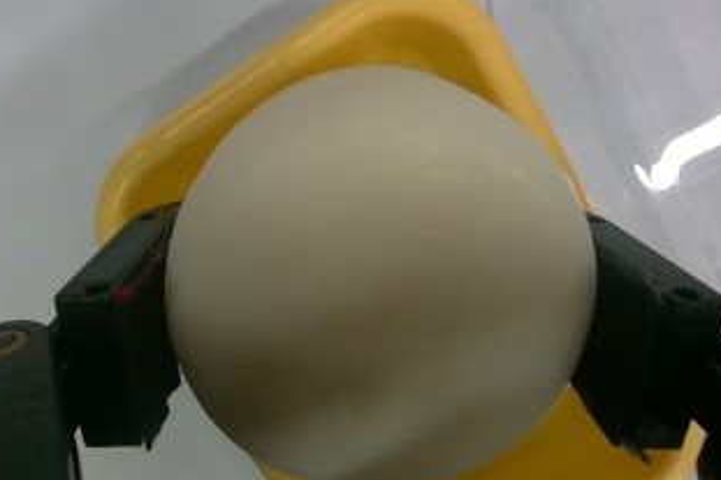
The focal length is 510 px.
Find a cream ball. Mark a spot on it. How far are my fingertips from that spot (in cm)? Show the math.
Where the fingertips would meet: at (360, 254), depth ≈ 11.4 cm
Cream ball: at (381, 260), depth ≈ 7.0 cm
Forward = object depth − fingertip depth = 7.0 − 11.4 = -4.4 cm
Right of the fingertips ≈ -0.1 cm
Down from the fingertips ≈ -0.2 cm
Total distance = √(forward² + right² + down²) = √((-4.4)² + (-0.1)² + (-0.2)²) = 4.4 cm
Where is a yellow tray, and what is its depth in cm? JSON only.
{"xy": [404, 22], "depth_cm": 9.6}
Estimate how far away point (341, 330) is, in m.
0.07
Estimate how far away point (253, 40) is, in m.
0.13
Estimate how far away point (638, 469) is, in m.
0.11
